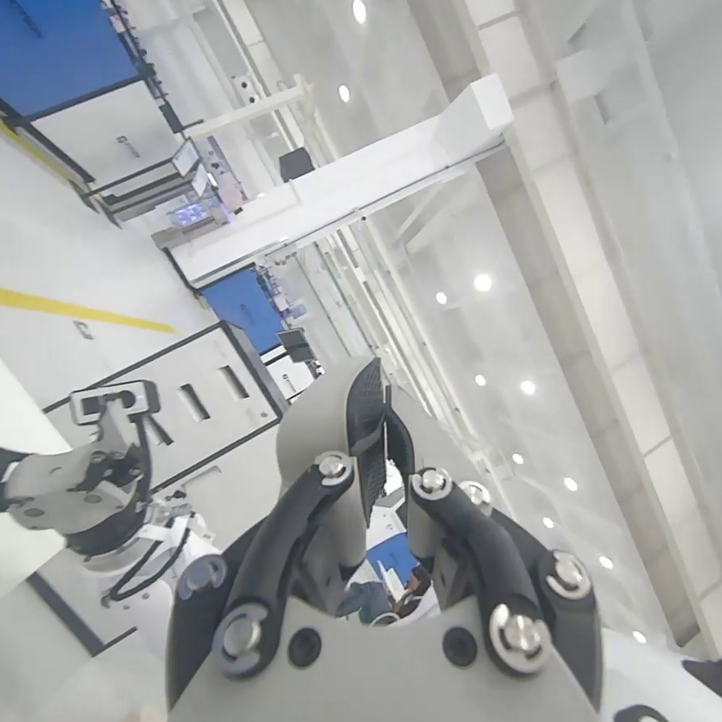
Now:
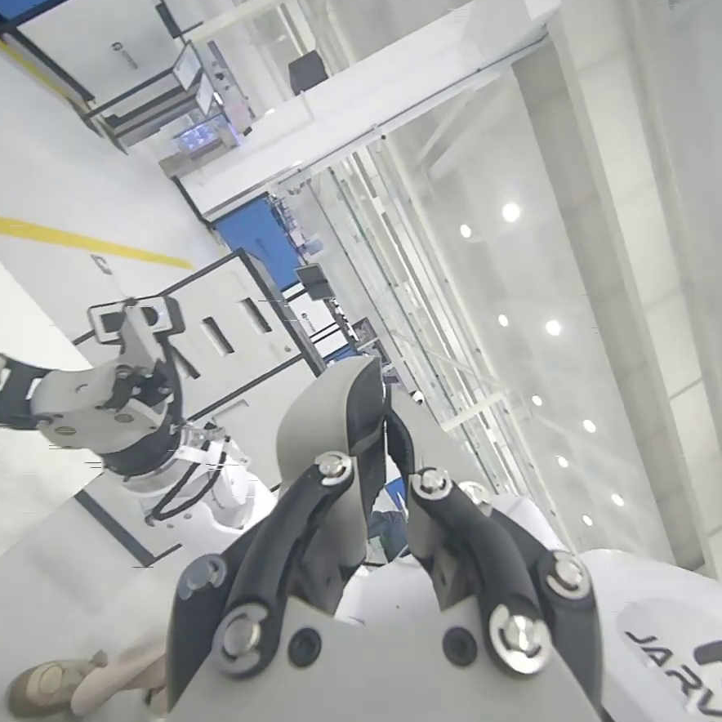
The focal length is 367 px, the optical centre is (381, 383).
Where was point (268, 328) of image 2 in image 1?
[245, 394]
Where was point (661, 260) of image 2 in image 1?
[619, 327]
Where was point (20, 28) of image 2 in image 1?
[33, 123]
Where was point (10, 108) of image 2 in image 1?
[11, 188]
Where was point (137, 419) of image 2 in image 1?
[105, 499]
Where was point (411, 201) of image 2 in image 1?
[389, 272]
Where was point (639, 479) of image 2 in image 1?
[625, 540]
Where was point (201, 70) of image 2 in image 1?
[198, 161]
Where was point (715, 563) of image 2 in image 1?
[710, 629]
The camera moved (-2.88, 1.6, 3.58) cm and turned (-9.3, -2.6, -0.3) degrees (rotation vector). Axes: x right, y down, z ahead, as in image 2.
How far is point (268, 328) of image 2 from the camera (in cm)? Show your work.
Match in image 1: (245, 394)
Lens distortion: small
Corrected for the turn = (245, 394) rotated by (9.3, 2.6, 0.3) degrees = (263, 334)
Parallax in y = 334 - 328 = 6 px, too small to triangulate
Depth ≈ 114.5 cm
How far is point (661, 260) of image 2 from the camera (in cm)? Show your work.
Match in image 1: (619, 327)
Lens distortion: small
Corrected for the turn = (619, 327) rotated by (9.3, 2.6, 0.3) degrees = (654, 262)
Parallax in x = 654 - 661 = -7 px, too small to triangulate
Depth ≈ 279.5 cm
